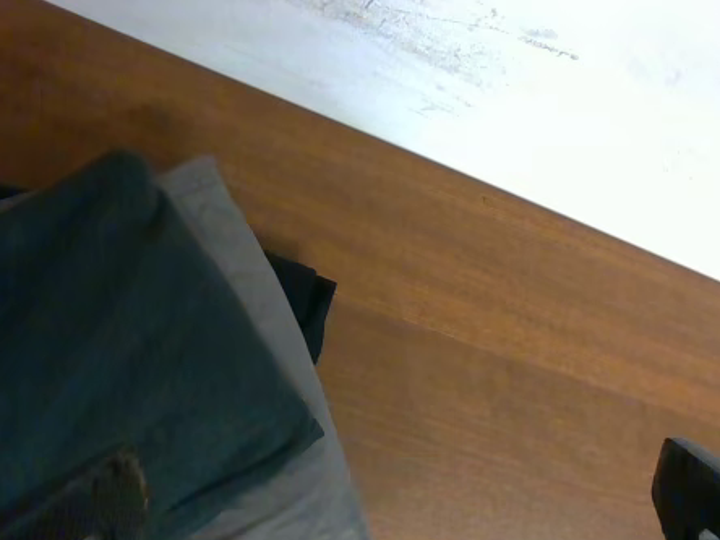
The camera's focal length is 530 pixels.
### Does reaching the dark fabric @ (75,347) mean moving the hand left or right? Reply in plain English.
Looks like left.

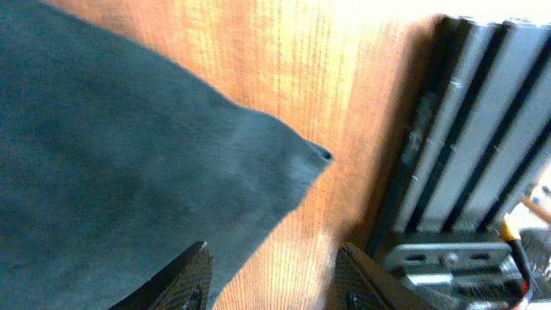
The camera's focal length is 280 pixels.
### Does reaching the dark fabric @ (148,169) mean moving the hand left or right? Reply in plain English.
Looks like left.

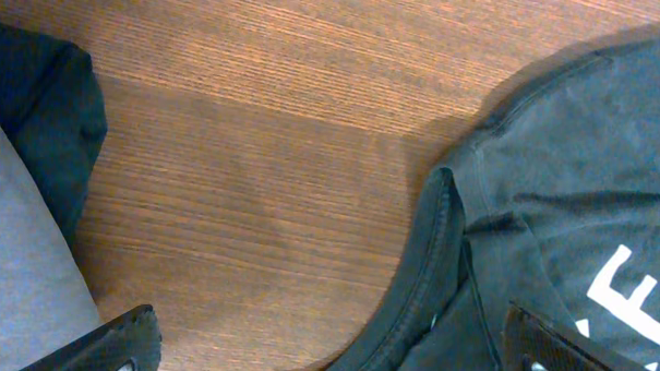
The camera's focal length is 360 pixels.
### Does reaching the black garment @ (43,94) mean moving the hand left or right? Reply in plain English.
Looks like left.

